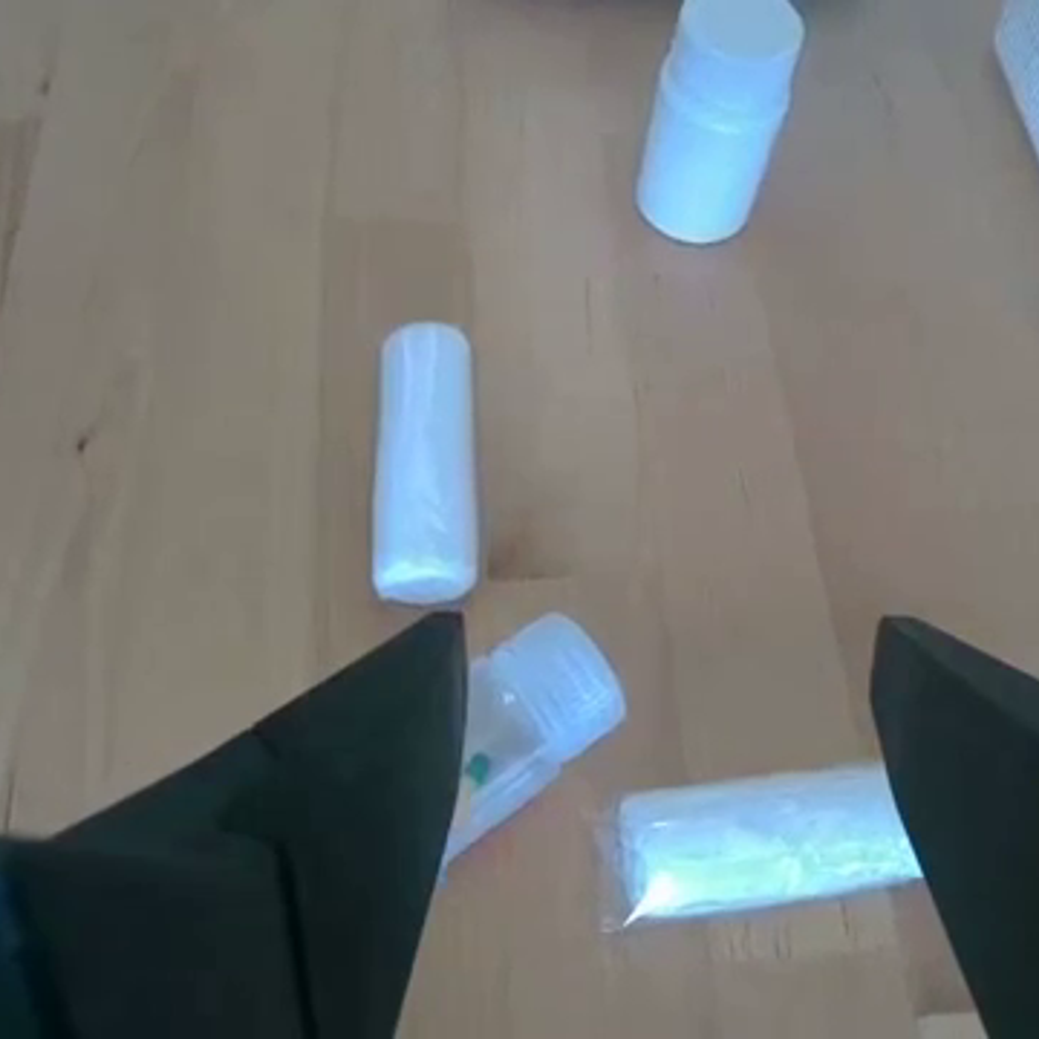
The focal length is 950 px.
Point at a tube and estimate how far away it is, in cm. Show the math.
Pixel: (425, 497)
Edge pixels: (376, 464), (474, 464)
Size in the image = 474 - 376 = 98 px
True size: about 2.5 cm
Depth = focal length * true size / size in the image = 950 * 2.5 / 98 = 24.2 cm
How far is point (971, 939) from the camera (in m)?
0.09
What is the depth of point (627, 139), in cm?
33.4
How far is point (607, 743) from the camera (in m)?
0.24
